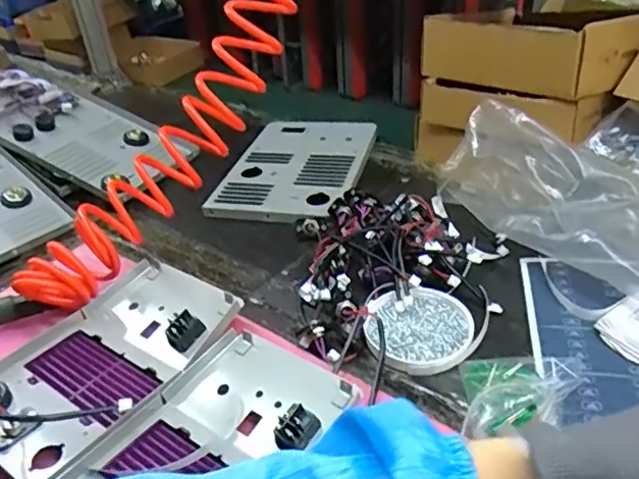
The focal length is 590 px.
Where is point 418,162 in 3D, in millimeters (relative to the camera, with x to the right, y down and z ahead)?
(144, -113, 861)

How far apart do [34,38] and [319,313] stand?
1584 millimetres

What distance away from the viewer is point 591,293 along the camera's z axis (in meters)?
0.576

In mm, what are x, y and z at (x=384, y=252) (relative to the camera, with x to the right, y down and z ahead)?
(72, 14, 651)

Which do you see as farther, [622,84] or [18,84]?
[18,84]

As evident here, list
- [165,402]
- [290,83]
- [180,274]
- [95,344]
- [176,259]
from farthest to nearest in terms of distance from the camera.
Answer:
[290,83] > [176,259] > [180,274] > [95,344] > [165,402]

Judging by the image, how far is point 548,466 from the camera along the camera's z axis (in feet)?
0.885

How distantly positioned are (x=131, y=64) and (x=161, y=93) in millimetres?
156

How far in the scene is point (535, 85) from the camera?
689mm

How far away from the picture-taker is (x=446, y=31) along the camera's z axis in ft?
2.553

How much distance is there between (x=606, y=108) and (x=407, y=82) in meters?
0.388

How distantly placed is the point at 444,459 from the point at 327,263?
348 millimetres

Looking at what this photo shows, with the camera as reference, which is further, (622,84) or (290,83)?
(290,83)

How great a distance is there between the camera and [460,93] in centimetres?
79.9

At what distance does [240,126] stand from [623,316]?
0.435 meters

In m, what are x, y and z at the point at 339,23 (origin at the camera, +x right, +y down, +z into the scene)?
(0.035, -0.372, 1.014)

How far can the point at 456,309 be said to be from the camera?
567mm

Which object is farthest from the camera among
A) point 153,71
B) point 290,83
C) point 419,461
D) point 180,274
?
point 153,71

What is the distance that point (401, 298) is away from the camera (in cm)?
57.9

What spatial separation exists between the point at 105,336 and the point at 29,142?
1.501 ft

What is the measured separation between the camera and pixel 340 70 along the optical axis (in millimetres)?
1072

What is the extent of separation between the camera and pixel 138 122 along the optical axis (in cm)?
101.2

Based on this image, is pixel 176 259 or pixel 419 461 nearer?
pixel 419 461
